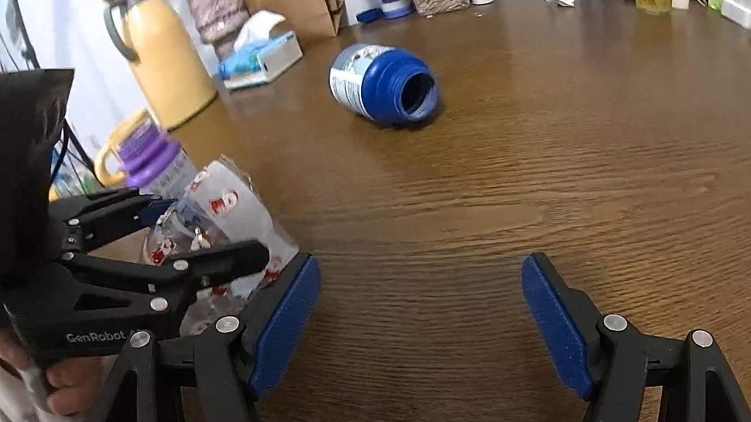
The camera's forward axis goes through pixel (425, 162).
If the camera's axes are x right, y down, z forward, what are the coordinates of the blue-capped bottle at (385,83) relative to the camera, in cm? -> (-2.7, -6.2, 24.4)
position of the yellow jug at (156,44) wrt camera, x right, y down, z forward, units cm? -> (-47.0, -21.6, 42.2)
